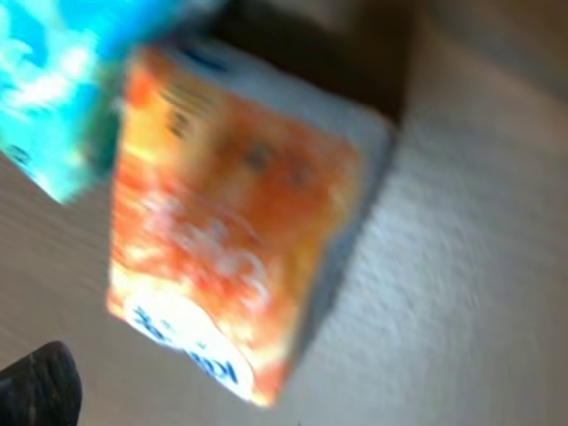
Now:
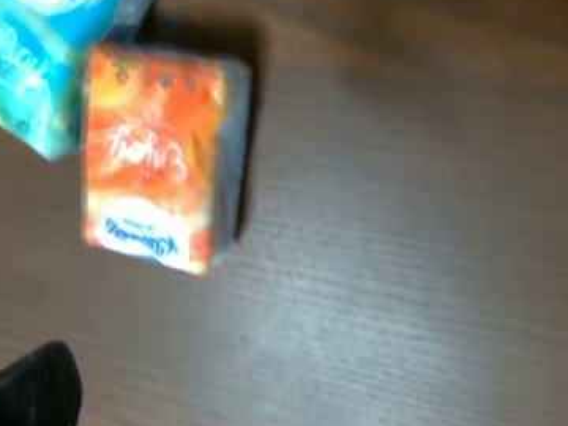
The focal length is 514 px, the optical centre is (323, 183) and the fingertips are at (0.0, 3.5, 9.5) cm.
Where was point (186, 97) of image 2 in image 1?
[287, 191]
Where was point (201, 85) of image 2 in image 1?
[314, 180]
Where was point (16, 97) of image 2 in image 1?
[7, 115]
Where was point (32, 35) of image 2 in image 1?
[33, 22]
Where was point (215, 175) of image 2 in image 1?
[307, 296]
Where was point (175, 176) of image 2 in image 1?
[248, 299]
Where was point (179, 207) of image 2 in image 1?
[247, 335]
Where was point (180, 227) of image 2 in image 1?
[244, 358]
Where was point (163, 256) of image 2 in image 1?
[214, 375]
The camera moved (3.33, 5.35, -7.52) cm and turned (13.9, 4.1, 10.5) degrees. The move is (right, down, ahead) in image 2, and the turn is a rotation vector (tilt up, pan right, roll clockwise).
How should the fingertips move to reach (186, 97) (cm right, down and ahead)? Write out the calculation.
Match in image 1: (287, 191)
Lens distortion: small
Without the rotation = (287, 191) rotated by (-13.9, -4.1, -10.5) degrees = (262, 329)
Disparity in y = 329 - 97 = 232 px
Pixels from centre = 329 - 183 = 146 px
Depth = (focal length · move down - pixels from centre · move ahead) / disparity = (514 · 5.35 - 146 · (-7.52)) / 232 = (2749.9 - (-1097.92)) / 232 = 3847.82 / 232 = 16.6 cm
Right of the camera = (x - centre x) · depth / focal length = (186 - 323) · 16.6 / 514 = -4.4 cm
Down from the camera = (y - centre y) · depth / focal length = (97 - 183) · 16.6 / 514 = -2.8 cm
From the fingertips = (right, down, depth) - fingertips = (-4.4, -2.8, 16.6) - (0.0, 3.5, 9.5) = (-4.4, -6.3, 7.1) cm
Would the fingertips close on that exact spot? no
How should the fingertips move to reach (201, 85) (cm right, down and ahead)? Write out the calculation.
Match in image 1: (314, 180)
Lens distortion: small
Without the rotation = (314, 180) rotated by (-13.9, -4.1, -10.5) degrees = (288, 312)
Disparity in y = 312 - 85 = 227 px
Pixels from centre = 312 - 183 = 129 px
Depth = (focal length · move down - pixels from centre · move ahead) / disparity = (514 · 5.35 - 129 · (-7.52)) / 227 = (2749.9 - (-970.08)) / 227 = 3719.98 / 227 = 16.4 cm
Right of the camera = (x - centre x) · depth / focal length = (201 - 323) · 16.4 / 514 = -3.9 cm
Down from the camera = (y - centre y) · depth / focal length = (85 - 183) · 16.4 / 514 = -3.1 cm
From the fingertips = (right, down, depth) - fingertips = (-3.9, -3.1, 16.4) - (0.0, 3.5, 9.5) = (-3.9, -6.6, 6.9) cm
Would the fingertips close on that exact spot? no
